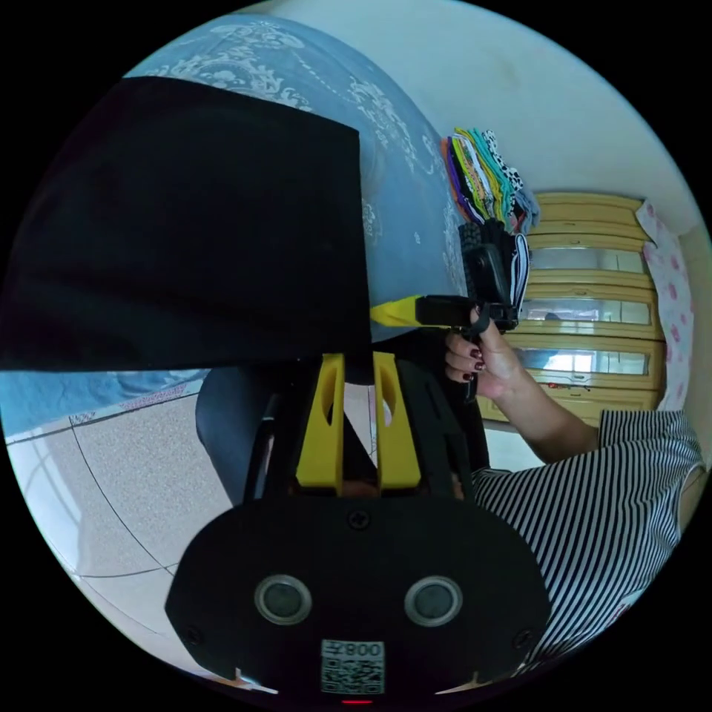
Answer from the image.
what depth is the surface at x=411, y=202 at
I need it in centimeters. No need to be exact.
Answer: 47cm
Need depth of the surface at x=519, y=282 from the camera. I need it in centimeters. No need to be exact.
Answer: 74cm
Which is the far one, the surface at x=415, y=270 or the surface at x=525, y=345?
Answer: the surface at x=525, y=345
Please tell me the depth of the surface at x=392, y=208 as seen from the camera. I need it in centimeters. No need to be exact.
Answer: 39cm
